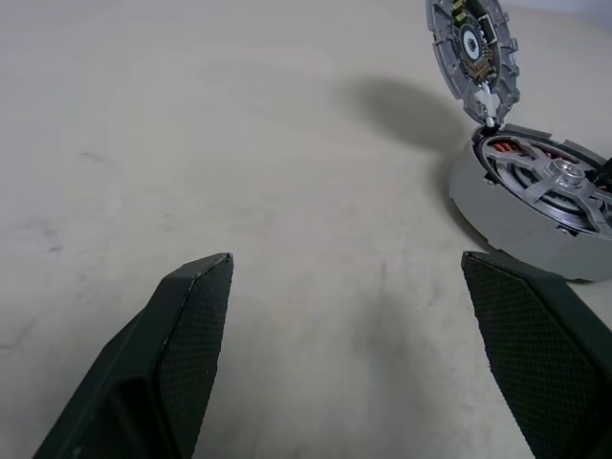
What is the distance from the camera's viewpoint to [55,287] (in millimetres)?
123

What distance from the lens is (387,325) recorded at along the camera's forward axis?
136 mm

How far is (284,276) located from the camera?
0.468 feet

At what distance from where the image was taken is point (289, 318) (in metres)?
0.13

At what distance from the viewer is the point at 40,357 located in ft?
0.35

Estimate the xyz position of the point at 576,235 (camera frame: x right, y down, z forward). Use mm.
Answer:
(112, 2, 154)

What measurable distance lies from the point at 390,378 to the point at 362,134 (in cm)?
15.1

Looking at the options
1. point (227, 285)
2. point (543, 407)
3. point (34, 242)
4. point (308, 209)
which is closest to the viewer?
point (543, 407)

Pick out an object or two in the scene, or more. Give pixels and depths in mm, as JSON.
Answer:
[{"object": "lid", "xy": [473, 49], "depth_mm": 189}, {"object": "housing", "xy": [535, 210], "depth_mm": 156}]

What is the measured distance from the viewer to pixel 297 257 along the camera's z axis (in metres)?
0.15

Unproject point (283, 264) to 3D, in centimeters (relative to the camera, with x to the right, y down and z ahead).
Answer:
(-0.9, 1.3, 14.7)

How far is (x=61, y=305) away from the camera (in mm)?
119

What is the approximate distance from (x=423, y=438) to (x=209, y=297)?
7.8cm

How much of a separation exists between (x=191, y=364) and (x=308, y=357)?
0.06 metres

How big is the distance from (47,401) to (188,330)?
0.207 ft

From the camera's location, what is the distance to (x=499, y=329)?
8.2 centimetres

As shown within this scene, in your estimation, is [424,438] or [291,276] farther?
[291,276]

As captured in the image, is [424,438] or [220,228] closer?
[424,438]
